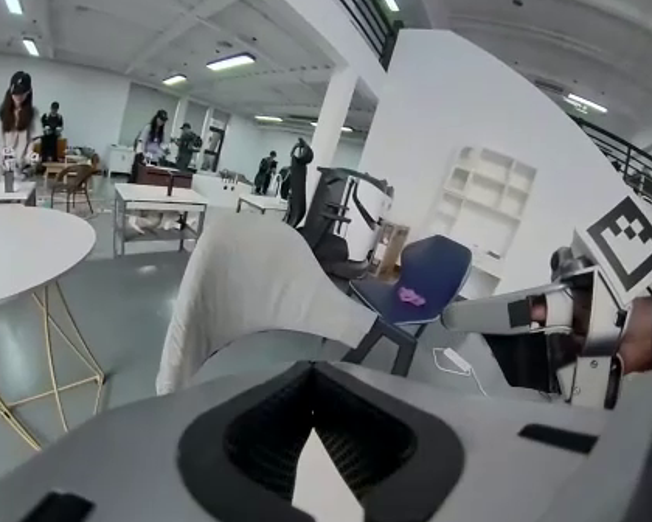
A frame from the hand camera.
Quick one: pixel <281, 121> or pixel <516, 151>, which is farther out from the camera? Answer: Pixel <281, 121> is the farther one.
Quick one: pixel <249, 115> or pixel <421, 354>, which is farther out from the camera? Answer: Pixel <249, 115> is the farther one.
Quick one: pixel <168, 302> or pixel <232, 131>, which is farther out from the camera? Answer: Pixel <232, 131> is the farther one.
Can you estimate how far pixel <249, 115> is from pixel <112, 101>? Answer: 10.8 ft
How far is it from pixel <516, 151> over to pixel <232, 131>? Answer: I get 18.4 ft.
